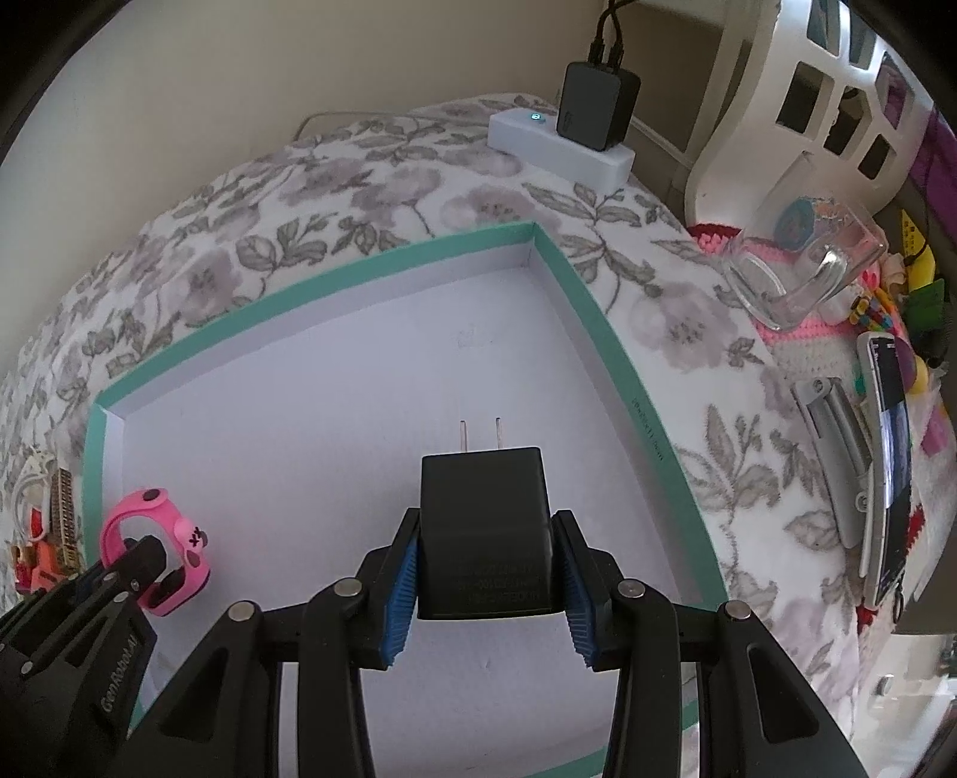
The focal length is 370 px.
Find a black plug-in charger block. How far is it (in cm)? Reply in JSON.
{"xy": [486, 541], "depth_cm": 10.0}
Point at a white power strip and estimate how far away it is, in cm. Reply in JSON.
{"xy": [523, 133], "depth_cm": 22.1}
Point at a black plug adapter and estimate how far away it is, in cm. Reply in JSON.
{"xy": [593, 114], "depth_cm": 17.9}
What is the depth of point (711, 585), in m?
0.113
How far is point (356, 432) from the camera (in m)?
0.156
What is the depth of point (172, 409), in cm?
16.0
